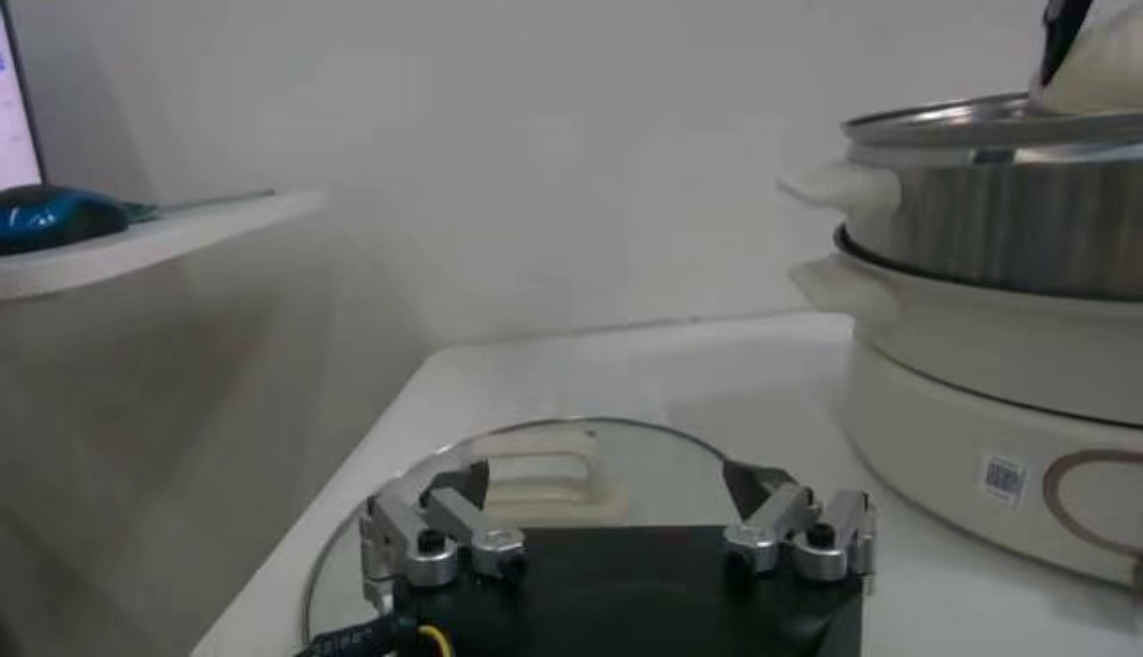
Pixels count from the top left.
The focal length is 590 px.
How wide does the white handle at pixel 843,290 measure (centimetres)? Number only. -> 2.9
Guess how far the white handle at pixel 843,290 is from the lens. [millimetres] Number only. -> 333
